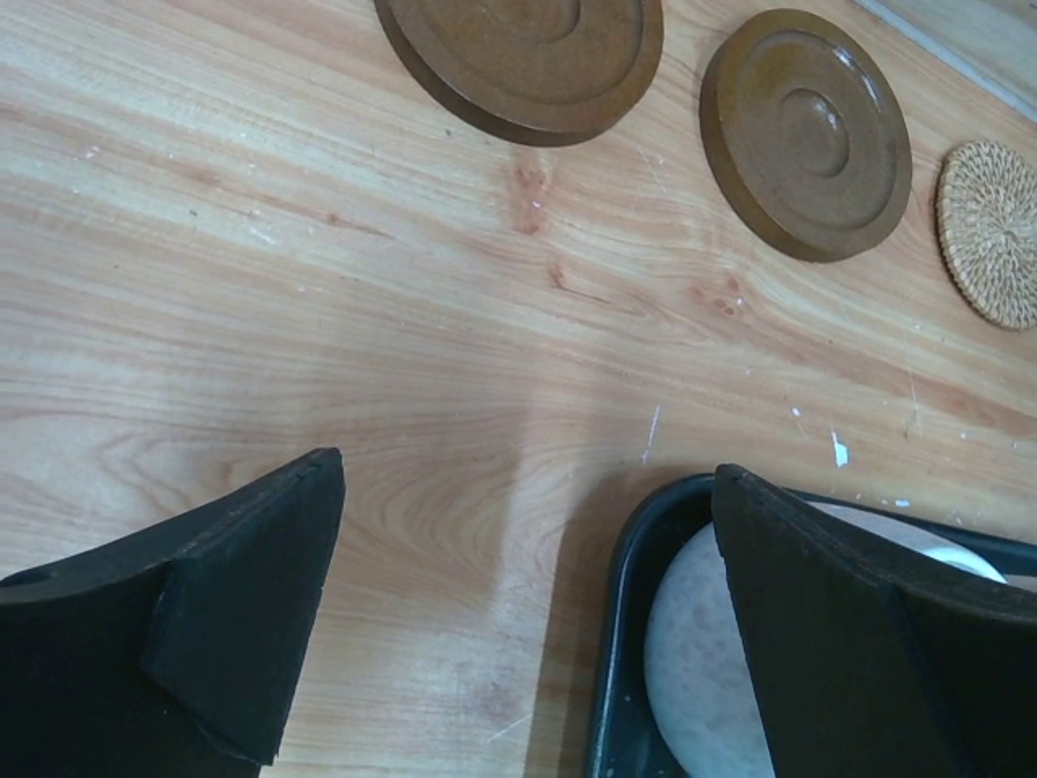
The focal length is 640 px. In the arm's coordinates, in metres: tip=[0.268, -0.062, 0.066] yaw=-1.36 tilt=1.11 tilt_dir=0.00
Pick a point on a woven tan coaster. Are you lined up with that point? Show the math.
Woven tan coaster: pixel (989, 185)
Going straight down, the gripper lands at: (459, 483)
Error right in the image ≈ 0.266 m
Error up in the image ≈ 0.160 m
Image right, in the arm's axes = (cos(yaw), sin(yaw)) = (cos(-1.36), sin(-1.36)) = (0.209, -0.978)
Image up, in the arm's axes = (-sin(yaw), cos(yaw)) = (0.978, 0.209)
Move = error right * image right + error up * image up = 0.266 * (0.209, -0.978) + 0.160 * (0.978, 0.209) = (0.212, -0.227) m
New position = tip + move = (0.268, -0.062) + (0.212, -0.227) = (0.480, -0.289) m
Length of the move = sqrt(0.212^2 + (-0.227)^2) = 0.311 m
Lined up (within 0.02 m)? 0.311 >= 0.02, so no
